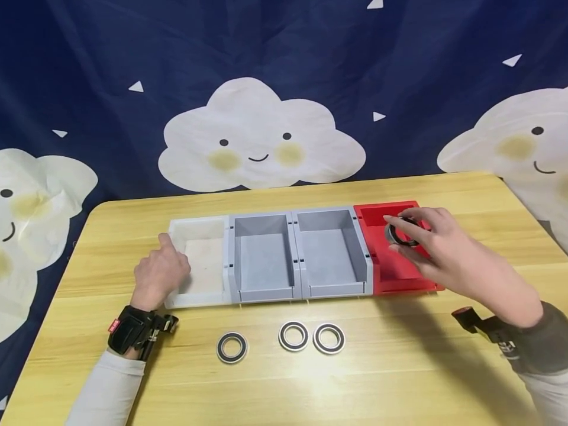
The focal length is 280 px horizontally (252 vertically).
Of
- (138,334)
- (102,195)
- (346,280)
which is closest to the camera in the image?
(138,334)

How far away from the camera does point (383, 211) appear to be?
1.816 feet

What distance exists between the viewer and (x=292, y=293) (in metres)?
0.487

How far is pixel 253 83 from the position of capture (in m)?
0.490

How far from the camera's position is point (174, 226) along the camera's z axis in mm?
532

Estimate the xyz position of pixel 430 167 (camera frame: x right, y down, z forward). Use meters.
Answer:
(0.351, -0.122, 0.698)

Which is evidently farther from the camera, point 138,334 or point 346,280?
point 346,280

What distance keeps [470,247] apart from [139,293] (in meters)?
0.448

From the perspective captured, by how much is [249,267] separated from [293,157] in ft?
0.938

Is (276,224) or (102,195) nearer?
(276,224)

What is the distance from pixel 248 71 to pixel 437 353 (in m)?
0.597

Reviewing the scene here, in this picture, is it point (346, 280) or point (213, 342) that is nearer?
point (213, 342)

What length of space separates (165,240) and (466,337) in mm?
540

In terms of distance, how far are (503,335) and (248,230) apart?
42.1 centimetres

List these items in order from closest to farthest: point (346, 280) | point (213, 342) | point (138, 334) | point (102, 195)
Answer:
point (138, 334) < point (213, 342) < point (346, 280) < point (102, 195)

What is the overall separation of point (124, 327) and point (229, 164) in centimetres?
40.4

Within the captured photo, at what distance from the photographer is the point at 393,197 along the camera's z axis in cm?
63.9

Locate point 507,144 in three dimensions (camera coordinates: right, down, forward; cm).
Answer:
(46.0, -15.8, 61.2)

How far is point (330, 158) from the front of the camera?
0.643 metres

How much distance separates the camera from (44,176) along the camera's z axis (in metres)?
0.543

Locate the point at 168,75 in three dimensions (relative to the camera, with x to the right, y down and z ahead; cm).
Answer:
(-19.3, -25.6, 45.2)

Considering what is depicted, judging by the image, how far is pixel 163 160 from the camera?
0.592m

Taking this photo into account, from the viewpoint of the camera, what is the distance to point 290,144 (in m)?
0.602
